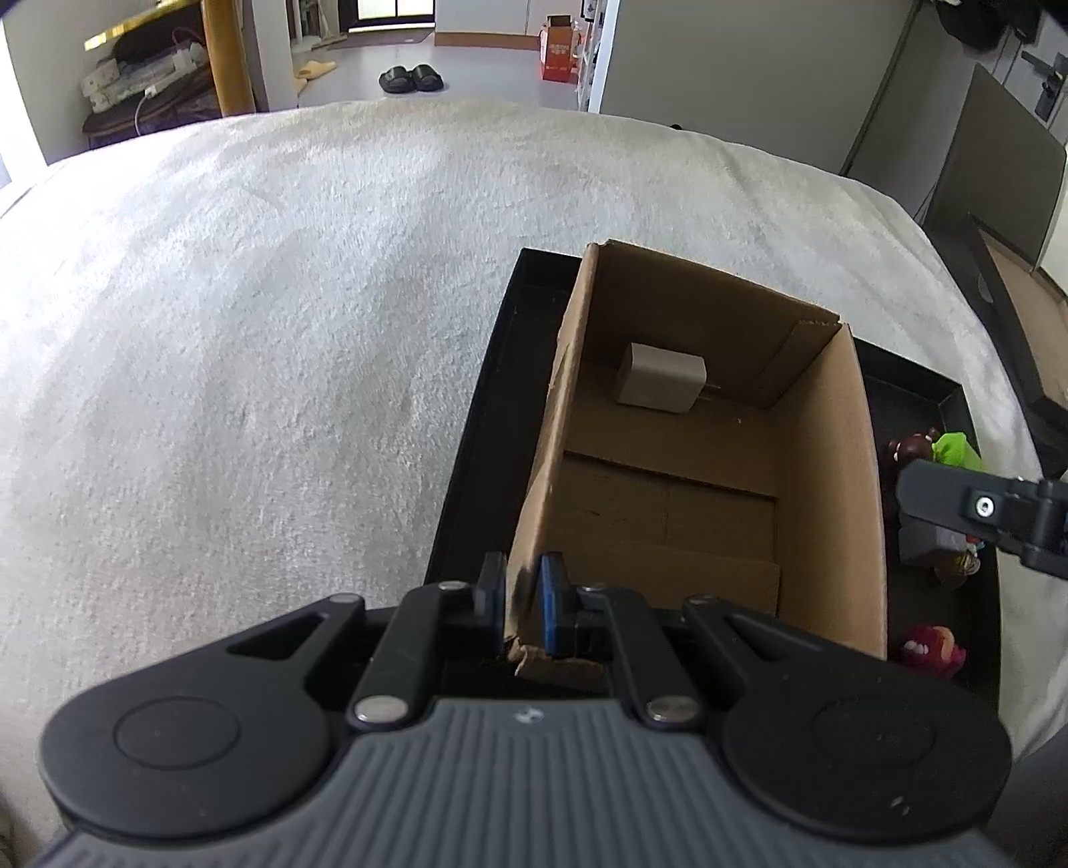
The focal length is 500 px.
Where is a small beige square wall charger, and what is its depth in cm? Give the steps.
Location: (659, 387)
Edge pixels: (617, 371), (703, 389)
Size in pixels = √((703 - 617)² + (389 - 371)²) = 88 px
Physical size ≈ 5.2 cm
Distance from the camera = focal length · physical size / size in pixels = 500 · 5.2 / 88 = 29.5 cm
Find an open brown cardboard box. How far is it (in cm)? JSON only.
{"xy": [828, 480], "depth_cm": 23.0}
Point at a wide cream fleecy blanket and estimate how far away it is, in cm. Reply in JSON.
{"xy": [253, 374], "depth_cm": 30.3}
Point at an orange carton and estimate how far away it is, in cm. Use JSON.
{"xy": [559, 57], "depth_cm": 162.0}
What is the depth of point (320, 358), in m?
0.311
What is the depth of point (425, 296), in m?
0.350
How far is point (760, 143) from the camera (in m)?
1.337
